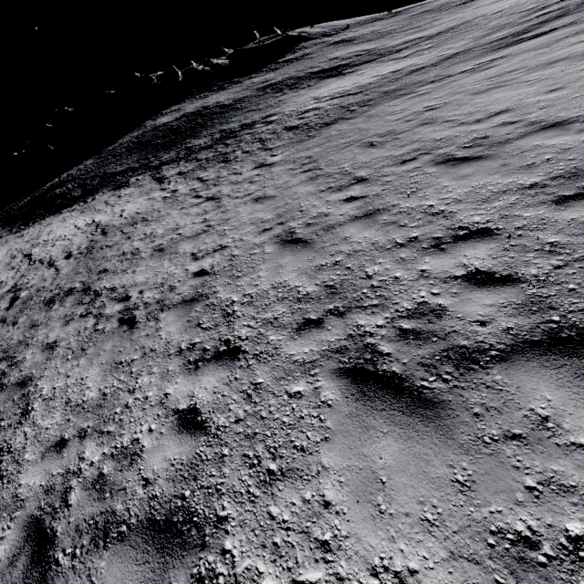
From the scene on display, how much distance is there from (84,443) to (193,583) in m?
2.76

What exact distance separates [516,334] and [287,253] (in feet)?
13.8

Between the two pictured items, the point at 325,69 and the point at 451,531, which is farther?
the point at 325,69

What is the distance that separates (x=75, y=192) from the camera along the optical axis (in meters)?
30.2

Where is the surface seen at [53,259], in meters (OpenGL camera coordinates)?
(-12.62, 1.71, -15.44)

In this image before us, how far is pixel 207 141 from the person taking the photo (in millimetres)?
25828

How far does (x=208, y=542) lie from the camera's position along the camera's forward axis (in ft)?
8.45

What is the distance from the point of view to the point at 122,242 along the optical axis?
12.9 meters

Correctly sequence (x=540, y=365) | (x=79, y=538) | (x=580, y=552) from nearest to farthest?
(x=580, y=552), (x=540, y=365), (x=79, y=538)

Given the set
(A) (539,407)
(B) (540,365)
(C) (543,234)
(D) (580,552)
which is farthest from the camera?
(C) (543,234)

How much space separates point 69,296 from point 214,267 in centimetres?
628

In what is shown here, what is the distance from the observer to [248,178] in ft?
43.3

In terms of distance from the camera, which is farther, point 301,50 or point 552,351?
point 301,50

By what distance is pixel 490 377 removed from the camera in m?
2.73

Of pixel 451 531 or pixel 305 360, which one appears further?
pixel 305 360

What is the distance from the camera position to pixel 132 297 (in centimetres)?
762

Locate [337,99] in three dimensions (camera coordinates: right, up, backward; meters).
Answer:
(3.08, 13.09, -19.91)

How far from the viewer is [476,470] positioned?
2248mm

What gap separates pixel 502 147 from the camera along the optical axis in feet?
20.2

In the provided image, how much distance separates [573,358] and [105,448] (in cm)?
538

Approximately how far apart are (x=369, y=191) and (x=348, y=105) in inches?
526

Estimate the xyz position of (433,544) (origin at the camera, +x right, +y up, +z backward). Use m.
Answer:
(0.99, -1.75, -2.03)

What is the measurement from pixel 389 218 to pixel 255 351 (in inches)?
143
